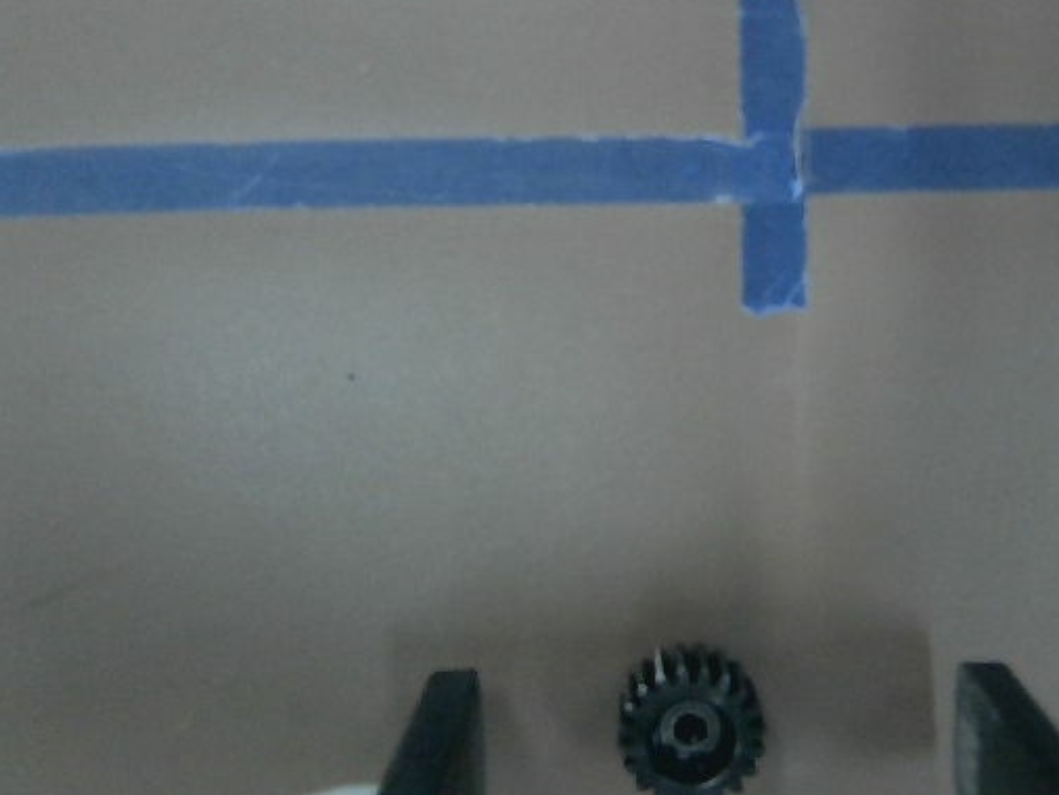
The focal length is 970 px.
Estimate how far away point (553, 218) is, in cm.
14.6
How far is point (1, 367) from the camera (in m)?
0.145
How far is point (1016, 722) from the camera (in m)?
0.129
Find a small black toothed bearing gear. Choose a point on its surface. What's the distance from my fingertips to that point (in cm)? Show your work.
Where the fingertips would meet: pixel (712, 705), depth ≈ 16.0 cm
Small black toothed bearing gear: pixel (689, 720), depth ≈ 14.7 cm
Ahead = object depth - fingertip depth = 14.7 - 16.0 = -1.3 cm
Right of the fingertips ≈ -0.5 cm
Down from the fingertips ≈ -0.2 cm
Total distance = sqrt(ahead^2 + right^2 + down^2) = sqrt((-1.3)^2 + (-0.5)^2 + (-0.2)^2) = 1.4 cm
